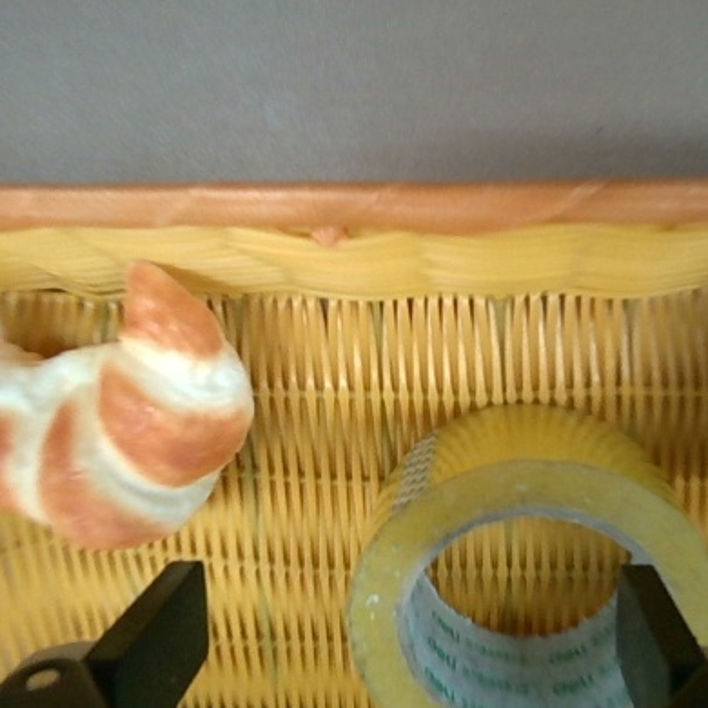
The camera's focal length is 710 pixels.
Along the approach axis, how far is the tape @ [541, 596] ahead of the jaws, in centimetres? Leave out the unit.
9.5
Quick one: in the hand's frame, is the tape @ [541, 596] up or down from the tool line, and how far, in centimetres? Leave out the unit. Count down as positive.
4.2
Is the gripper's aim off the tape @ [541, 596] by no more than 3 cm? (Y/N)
N
